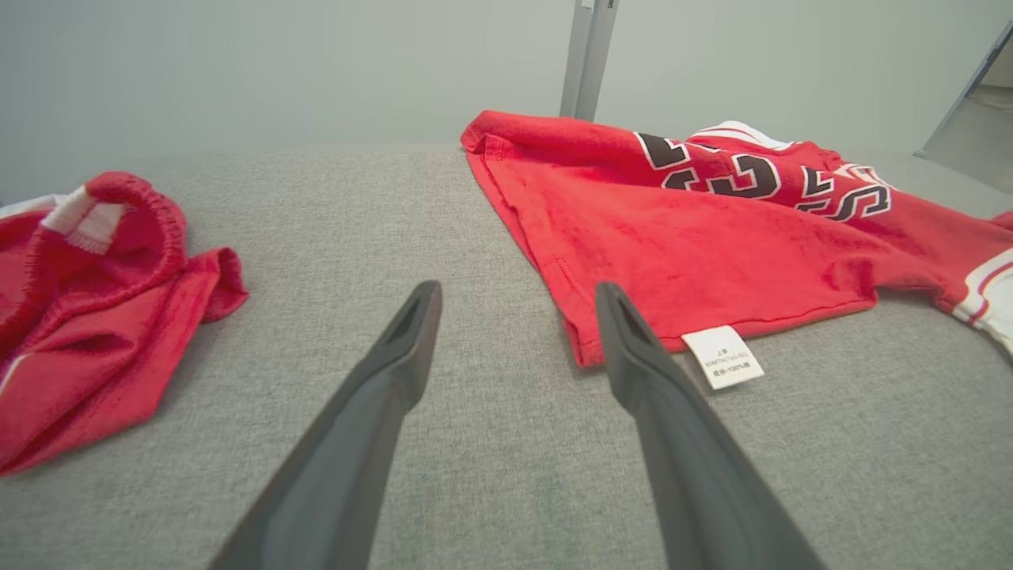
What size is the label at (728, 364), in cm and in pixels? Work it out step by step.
Physical size ≈ 2.8 cm
Edge pixels: (708, 329), (739, 383)
Apparent size = √((739 − 708)² + (383 − 329)²) = 62 px
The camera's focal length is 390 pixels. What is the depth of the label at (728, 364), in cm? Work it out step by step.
Distance = focal length × physical size ÷ apparent size = 390 × 2.8 ÷ 62 = 17.6 cm
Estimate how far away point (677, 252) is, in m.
0.23
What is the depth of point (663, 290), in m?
0.21
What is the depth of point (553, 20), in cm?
60.1
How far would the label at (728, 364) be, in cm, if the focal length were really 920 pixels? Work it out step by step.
Distance = focal length × physical size ÷ apparent size = 920 × 2.8 ÷ 62 = 41.5 cm
